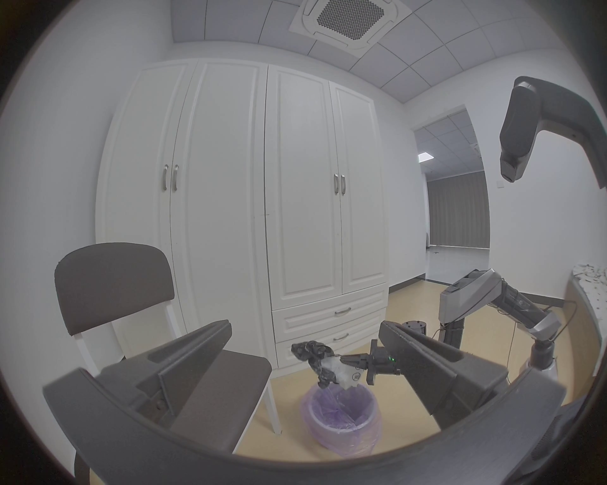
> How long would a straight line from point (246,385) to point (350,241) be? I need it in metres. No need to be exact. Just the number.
0.79
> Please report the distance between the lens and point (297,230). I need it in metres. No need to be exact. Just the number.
0.76
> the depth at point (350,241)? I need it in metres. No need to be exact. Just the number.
0.89
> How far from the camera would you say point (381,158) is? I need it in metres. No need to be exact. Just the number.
0.95
